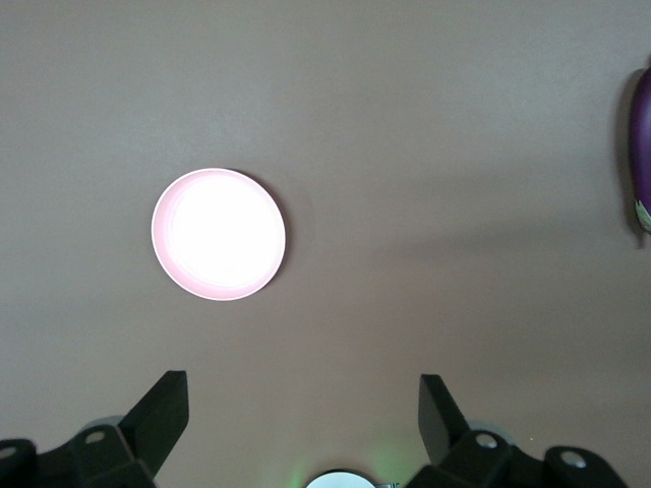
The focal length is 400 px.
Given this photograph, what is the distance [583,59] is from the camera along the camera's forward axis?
20.89 inches

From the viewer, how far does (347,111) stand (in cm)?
55.3

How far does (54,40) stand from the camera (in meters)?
0.537

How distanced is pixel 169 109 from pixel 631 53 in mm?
637

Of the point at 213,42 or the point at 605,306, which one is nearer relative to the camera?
the point at 213,42

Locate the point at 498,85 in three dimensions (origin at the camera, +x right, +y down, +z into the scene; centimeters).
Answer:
(23.5, -22.5, 54.1)

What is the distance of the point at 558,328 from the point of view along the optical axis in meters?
0.626

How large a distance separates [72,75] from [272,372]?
53.3 centimetres

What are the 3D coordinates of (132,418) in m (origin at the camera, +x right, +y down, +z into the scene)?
(-0.058, 0.051, 0.116)

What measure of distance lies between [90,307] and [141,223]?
173 mm

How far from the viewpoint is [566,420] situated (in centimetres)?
66.6

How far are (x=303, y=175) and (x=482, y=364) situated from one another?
420mm

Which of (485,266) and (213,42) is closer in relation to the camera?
(213,42)

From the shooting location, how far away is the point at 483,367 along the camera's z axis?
2.118ft

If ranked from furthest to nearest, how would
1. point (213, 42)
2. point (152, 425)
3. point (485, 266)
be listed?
point (485, 266)
point (213, 42)
point (152, 425)

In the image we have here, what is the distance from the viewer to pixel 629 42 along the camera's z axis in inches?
20.65

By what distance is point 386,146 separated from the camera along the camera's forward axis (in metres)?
0.564
